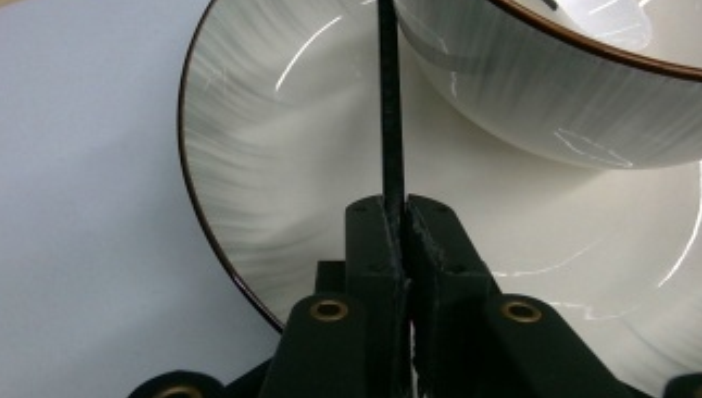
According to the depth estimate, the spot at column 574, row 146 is ten centimetres from the camera.
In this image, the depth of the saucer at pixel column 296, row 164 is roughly fourteen centimetres.
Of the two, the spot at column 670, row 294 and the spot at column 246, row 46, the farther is the spot at column 246, row 46.
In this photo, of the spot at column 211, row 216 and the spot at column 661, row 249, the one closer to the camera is the spot at column 211, row 216.
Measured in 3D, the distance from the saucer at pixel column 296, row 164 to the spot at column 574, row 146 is eight centimetres.
